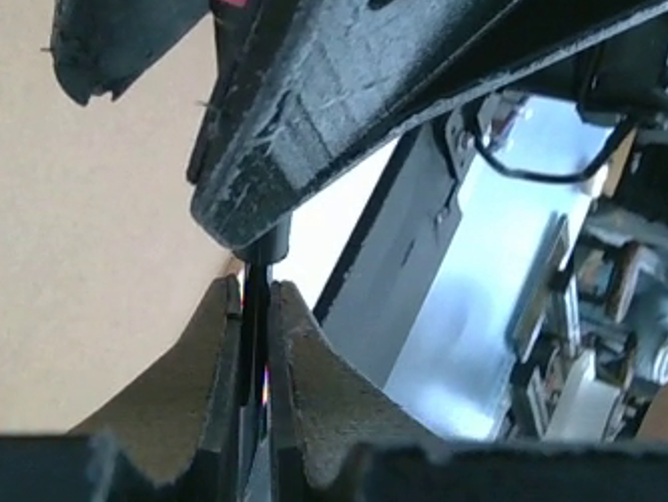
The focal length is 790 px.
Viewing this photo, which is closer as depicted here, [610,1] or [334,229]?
[610,1]

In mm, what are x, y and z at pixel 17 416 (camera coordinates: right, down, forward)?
(-105, 54, 258)

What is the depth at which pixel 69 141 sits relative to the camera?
23.9cm

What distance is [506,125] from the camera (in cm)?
61.0

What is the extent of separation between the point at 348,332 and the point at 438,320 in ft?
0.546

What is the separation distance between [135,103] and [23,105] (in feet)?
0.152

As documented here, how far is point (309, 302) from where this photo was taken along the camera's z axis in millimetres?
436

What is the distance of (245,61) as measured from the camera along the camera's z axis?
8.6 cm

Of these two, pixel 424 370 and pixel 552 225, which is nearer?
pixel 424 370

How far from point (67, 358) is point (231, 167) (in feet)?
0.643

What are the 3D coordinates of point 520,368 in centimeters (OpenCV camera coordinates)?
(21.3, 13.4, 95.7)

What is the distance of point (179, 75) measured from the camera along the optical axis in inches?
10.82

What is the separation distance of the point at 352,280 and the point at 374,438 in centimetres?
38.9

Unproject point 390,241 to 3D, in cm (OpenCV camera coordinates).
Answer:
(3.3, -0.7, 50.2)

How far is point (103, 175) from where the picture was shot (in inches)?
10.10

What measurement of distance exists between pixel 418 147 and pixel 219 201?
1.335ft

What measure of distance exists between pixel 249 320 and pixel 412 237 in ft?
1.340

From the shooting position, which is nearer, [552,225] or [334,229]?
[334,229]

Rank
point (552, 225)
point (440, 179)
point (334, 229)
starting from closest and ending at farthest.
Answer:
point (334, 229)
point (440, 179)
point (552, 225)

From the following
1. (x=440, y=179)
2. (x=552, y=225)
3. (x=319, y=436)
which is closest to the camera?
(x=319, y=436)

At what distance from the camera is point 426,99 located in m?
0.100

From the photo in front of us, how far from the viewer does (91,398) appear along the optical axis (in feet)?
0.944

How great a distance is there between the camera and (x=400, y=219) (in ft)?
1.659
